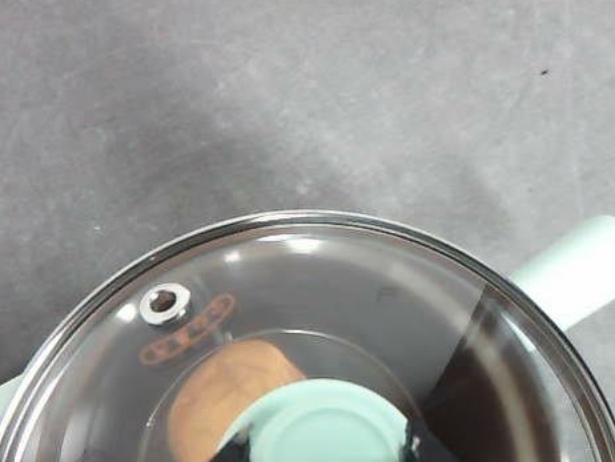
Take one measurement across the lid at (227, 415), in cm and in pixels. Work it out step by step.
Physical size ≈ 14.9 cm
Opposite edges: (7, 415), (610, 415)
Size in pixels = 610 - 7 = 603 px
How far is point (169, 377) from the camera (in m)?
0.162
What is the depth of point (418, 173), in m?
0.365
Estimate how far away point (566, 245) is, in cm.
23.4
